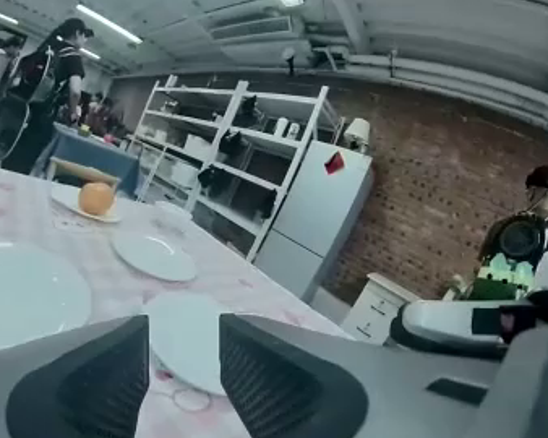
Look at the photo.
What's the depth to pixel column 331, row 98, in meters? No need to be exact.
around 2.82 m
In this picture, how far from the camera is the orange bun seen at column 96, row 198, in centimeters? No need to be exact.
around 37 cm
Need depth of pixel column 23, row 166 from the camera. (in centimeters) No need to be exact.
around 104 cm
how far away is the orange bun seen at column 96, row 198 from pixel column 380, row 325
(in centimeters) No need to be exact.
around 202 cm
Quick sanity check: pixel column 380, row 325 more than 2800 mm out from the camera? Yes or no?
no
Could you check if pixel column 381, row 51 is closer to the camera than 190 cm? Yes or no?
no
